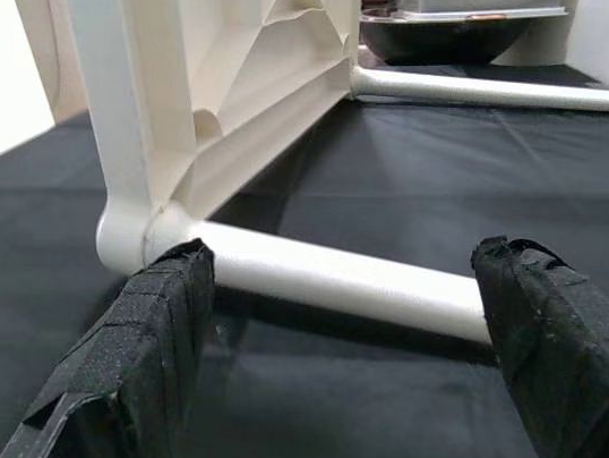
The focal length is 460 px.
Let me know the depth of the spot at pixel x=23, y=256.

The spot at pixel x=23, y=256 sits about 35.6 cm away.

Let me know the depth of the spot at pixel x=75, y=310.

The spot at pixel x=75, y=310 sits about 29.0 cm away.

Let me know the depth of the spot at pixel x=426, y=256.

The spot at pixel x=426, y=256 sits about 32.3 cm away.

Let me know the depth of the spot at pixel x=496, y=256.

The spot at pixel x=496, y=256 sits about 9.4 cm away.

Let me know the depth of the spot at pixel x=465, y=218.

The spot at pixel x=465, y=218 sits about 37.3 cm away.

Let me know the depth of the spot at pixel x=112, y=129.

The spot at pixel x=112, y=129 sits about 23.8 cm away.

